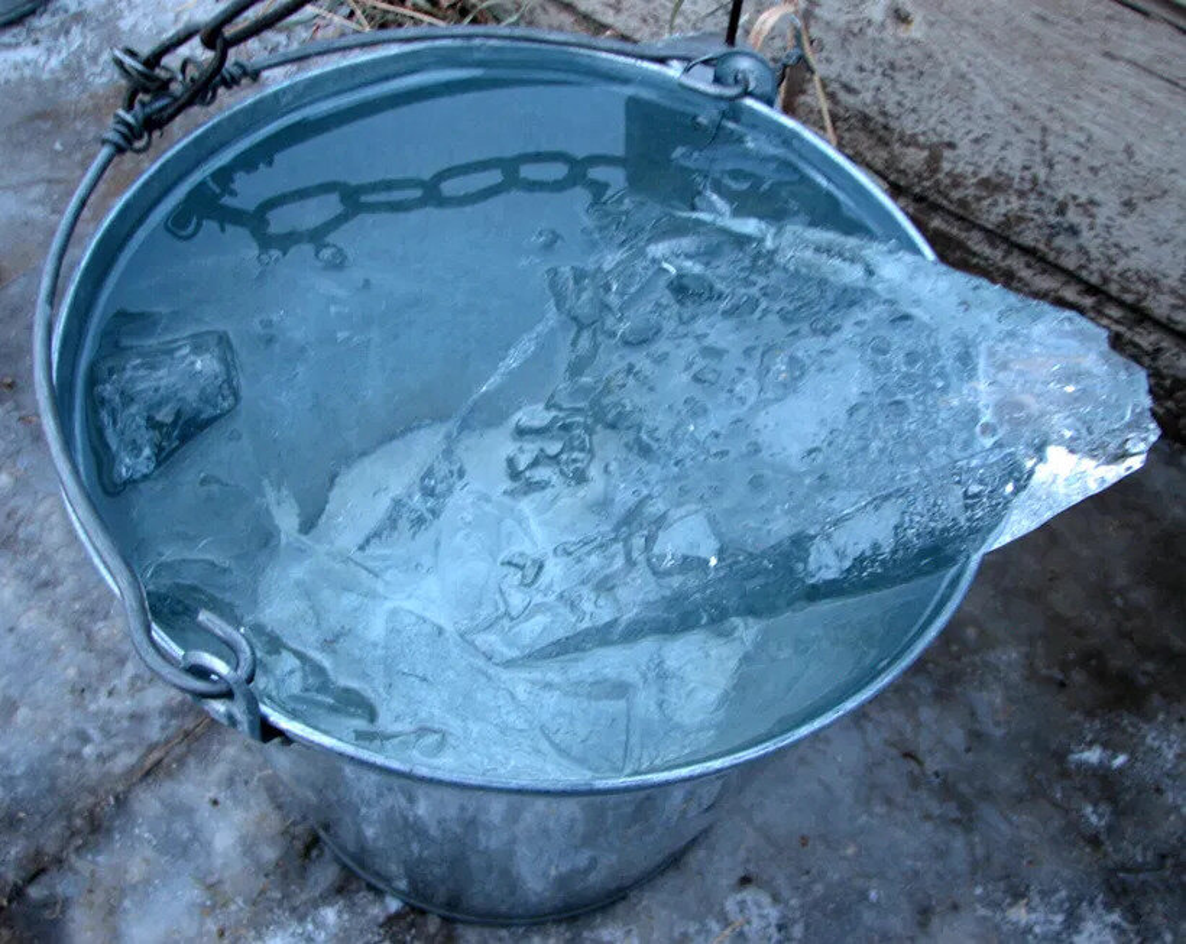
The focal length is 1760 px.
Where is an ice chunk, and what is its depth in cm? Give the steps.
Location: (673, 499)
Edge pixels: (167, 615), (1099, 340)
Span in pixels = √((1099 - 167)² + (615 - 340)²) = 972 px
Actual span ≈ 31.6 cm
Depth = focal length · actual span / span in pixels = 1760 · 31.6 / 972 = 57.2 cm
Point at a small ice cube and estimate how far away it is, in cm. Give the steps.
Location: (159, 399)
Edge pixels: (103, 450), (229, 339)
Span in pixels = √((229 - 103)² + (450 - 339)²) = 168 px
Actual span ≈ 5.5 cm
Depth = focal length · actual span / span in pixels = 1760 · 5.5 / 168 = 57.6 cm
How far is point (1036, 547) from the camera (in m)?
0.751
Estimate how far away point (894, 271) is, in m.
0.579
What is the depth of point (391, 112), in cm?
63.2
